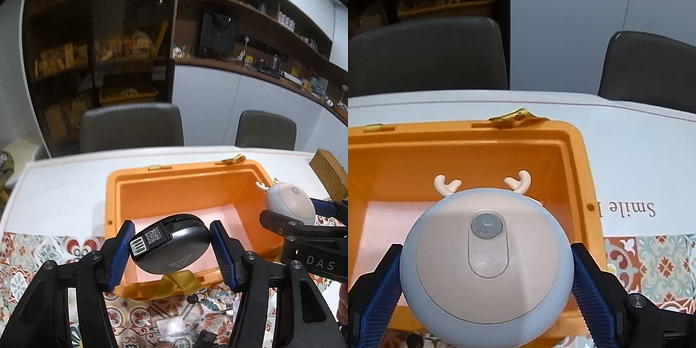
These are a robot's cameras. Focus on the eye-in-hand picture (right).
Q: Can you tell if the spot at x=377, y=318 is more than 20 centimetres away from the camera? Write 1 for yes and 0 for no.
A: 0
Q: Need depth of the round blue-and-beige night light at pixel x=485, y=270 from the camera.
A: 8.5 centimetres.
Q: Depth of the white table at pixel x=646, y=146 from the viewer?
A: 45.8 centimetres.
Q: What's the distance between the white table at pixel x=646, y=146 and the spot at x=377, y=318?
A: 49.1 centimetres.
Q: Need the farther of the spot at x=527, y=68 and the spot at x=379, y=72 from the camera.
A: The spot at x=527, y=68.
